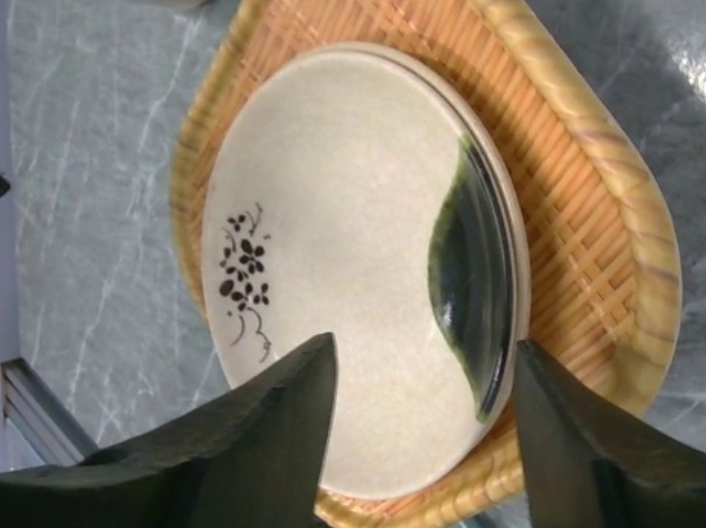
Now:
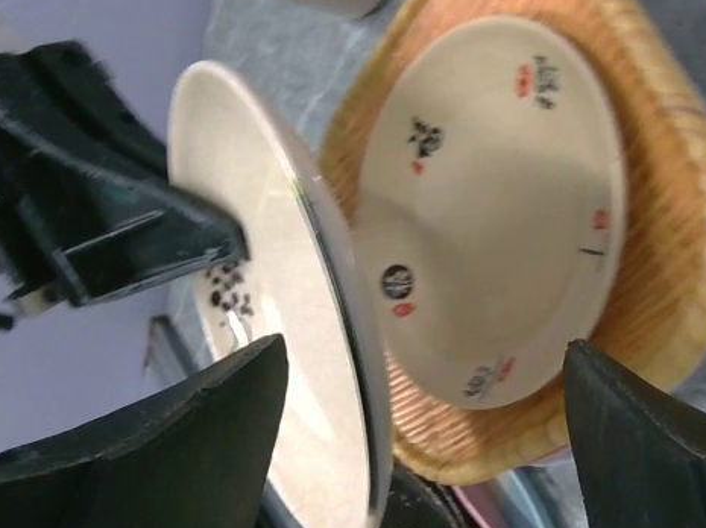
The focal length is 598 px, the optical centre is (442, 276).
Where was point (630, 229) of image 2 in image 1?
[547, 261]
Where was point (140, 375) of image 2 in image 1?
[1, 428]
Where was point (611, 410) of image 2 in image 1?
on the gripper
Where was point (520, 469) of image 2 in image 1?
hidden
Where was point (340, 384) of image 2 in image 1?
hidden
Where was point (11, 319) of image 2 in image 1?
out of view
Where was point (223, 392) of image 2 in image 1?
on the gripper
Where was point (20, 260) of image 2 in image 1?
out of view
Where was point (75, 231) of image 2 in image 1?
out of view
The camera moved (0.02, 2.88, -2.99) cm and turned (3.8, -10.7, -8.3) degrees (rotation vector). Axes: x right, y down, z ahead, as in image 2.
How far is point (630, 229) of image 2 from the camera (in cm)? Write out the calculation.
Match in image 1: (547, 261)
Lens distortion: small
Corrected for the turn = (547, 261) rotated by (-3.8, 10.7, 8.3) degrees = (666, 325)
Parallax in y = 325 - 229 = 96 px
Pixels from centre = 325 - 276 = 49 px
Depth = (focal length × move down - pixels from centre × move ahead) / parallax = (598 × 2.88 - 49 × (-2.99)) / 96 = (1722.24 - (-146.51)) / 96 = 1868.75 / 96 = 19.5 cm
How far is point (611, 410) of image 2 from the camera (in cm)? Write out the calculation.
Match in image 1: it moves with the camera, so can't triangulate
Depth by eye ≈ 10.6 cm
